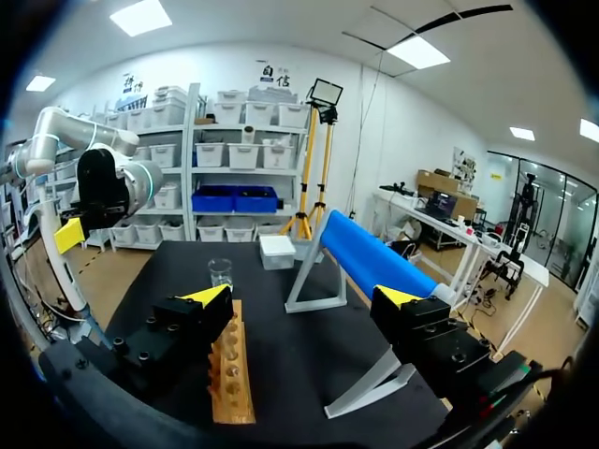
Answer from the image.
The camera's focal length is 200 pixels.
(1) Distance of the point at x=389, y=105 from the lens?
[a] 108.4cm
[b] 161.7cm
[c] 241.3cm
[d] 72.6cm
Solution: c
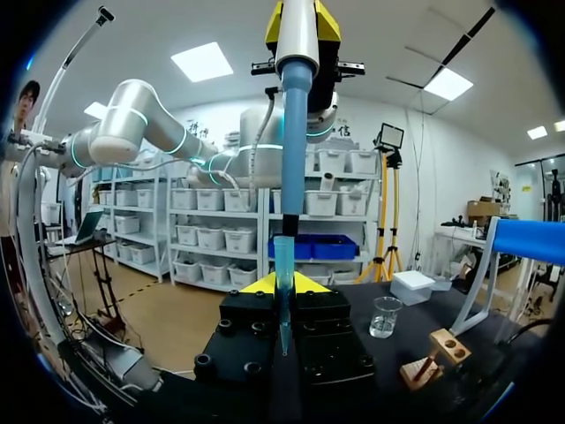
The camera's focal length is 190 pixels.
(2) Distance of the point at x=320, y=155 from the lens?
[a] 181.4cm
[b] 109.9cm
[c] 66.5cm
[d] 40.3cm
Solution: a
